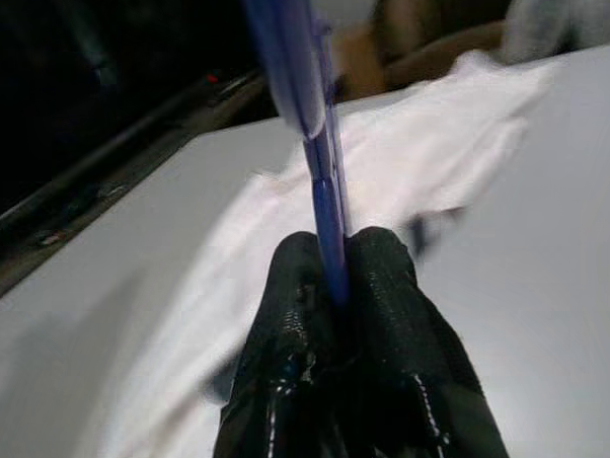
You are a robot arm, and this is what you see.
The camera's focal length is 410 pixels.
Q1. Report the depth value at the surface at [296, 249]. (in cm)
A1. Approximately 8.0cm

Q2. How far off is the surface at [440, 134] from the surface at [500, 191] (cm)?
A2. Approximately 10.3cm

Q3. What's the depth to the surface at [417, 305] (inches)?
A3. Approximately 2.6in

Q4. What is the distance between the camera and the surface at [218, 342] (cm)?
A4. Approximately 27.0cm

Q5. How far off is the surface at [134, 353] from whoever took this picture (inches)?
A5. Approximately 12.6in

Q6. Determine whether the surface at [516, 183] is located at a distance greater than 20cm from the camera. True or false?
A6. True

